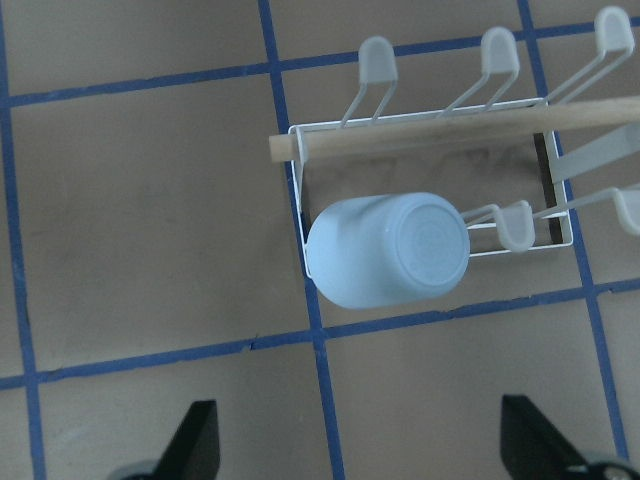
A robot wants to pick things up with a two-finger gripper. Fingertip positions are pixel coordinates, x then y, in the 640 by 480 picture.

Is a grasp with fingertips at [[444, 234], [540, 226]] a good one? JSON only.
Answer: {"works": false, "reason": "blocked"}

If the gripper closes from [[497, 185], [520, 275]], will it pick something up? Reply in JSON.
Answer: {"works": true}

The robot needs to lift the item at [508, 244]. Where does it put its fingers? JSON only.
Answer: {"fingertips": [[480, 184], [504, 280]]}

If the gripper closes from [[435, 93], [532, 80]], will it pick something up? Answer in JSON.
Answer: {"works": true}

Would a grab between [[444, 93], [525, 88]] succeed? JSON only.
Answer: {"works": true}

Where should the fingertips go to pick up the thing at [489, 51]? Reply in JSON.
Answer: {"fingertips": [[450, 51], [518, 104]]}

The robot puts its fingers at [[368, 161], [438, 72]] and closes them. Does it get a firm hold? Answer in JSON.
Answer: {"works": false, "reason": "slips"}

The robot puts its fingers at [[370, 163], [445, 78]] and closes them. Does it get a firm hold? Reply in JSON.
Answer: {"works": false, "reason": "misses"}

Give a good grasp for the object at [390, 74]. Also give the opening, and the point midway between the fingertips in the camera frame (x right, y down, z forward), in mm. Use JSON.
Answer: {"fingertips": [[335, 88], [404, 82]], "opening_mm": 42, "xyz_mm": [29, -92, 278]}

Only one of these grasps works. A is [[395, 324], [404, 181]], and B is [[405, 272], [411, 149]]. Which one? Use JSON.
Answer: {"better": "A", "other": "finger_hits_object"}

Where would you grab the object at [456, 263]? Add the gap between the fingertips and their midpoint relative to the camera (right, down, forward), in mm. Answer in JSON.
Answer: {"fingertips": [[357, 194], [407, 313]], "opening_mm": 74, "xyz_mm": [34, 8, 265]}

